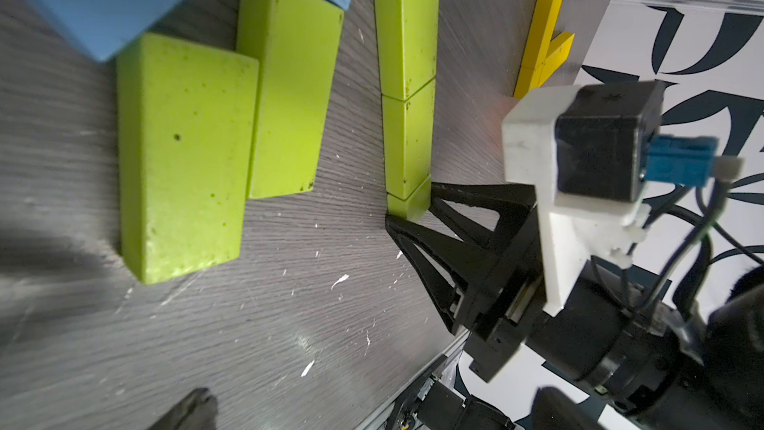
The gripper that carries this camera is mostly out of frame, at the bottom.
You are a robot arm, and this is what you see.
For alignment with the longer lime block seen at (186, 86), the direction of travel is left.
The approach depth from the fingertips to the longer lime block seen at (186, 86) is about 1 in.
